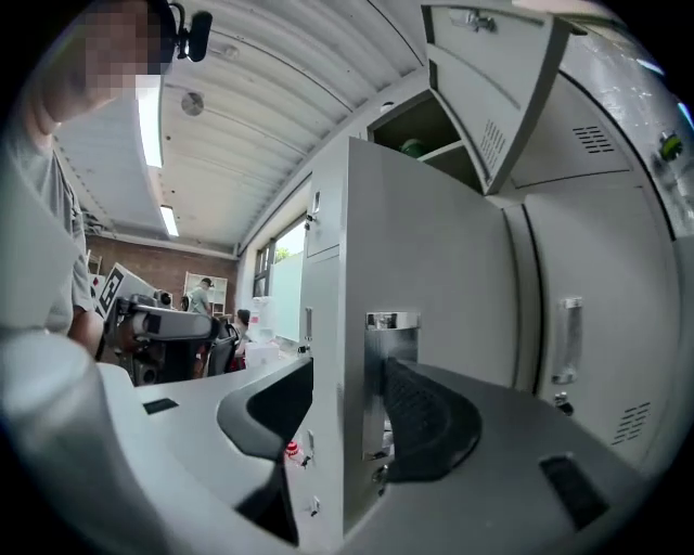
How far from the camera would you say the point at column 246, row 219 is? [m] Answer in JSON.
=> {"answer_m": 2.87}
Looking at this photo, what's the depth of the point at column 275, row 172? [m] Answer in JSON.
=> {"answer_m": 1.82}
Along the camera's viewing axis, how much farther is the point at column 221, row 189 than the point at column 232, row 336? [m] Answer in JSON.
=> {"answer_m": 1.01}
For the point at column 288, row 142 and the point at column 321, row 257, whose distance to the camera is larger? Answer in JSON.
=> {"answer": "point at column 288, row 142"}
If I'm looking through this camera, how far away is the point at column 217, row 152? [m] Answer in JSON.
=> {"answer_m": 1.31}
